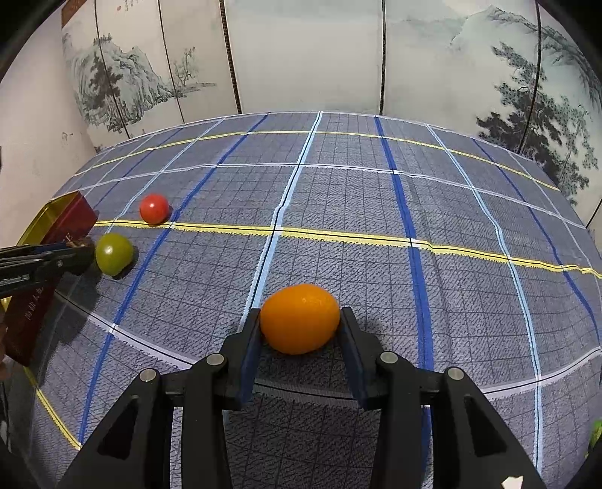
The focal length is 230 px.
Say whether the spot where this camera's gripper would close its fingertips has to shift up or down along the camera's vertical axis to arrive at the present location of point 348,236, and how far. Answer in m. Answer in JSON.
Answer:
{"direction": "up", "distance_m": 0.050}

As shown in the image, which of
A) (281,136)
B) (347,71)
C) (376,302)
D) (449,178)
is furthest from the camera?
(347,71)

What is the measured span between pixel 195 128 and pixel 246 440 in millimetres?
514

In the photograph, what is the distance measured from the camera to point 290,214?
0.188 m

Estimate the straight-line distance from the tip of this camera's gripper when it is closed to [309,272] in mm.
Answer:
33

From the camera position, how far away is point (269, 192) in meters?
0.210

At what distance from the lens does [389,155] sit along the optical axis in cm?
25.0

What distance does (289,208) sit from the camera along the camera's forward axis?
0.193 meters

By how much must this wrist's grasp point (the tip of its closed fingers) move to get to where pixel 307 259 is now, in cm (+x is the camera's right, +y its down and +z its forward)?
(0.4, -3.4, 2.8)

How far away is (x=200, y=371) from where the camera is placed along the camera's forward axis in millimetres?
68

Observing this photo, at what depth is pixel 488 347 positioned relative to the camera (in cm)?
10.0

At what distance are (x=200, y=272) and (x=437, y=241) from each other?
181 mm

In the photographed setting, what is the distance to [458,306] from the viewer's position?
4.81 inches

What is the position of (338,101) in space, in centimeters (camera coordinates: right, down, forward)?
(12.9, -50.0, 62.3)

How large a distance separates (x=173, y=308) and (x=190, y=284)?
0.072 ft

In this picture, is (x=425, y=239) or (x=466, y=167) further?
(x=466, y=167)

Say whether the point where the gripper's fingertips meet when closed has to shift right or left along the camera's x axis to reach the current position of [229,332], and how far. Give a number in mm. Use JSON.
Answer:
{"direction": "left", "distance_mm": 42}

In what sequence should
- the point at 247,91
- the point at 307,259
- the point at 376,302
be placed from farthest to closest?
the point at 247,91, the point at 307,259, the point at 376,302

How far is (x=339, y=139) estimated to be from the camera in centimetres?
28.5

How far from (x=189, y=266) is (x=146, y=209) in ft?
0.269

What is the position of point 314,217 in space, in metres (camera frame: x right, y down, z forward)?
(0.013, -0.031, 0.184)

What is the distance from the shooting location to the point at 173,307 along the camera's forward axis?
0.138 metres

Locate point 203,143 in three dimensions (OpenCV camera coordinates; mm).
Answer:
(-158, -186, 327)

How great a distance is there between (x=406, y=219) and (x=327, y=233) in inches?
2.70

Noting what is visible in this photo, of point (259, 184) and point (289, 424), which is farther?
point (259, 184)

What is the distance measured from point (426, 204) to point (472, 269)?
77 millimetres
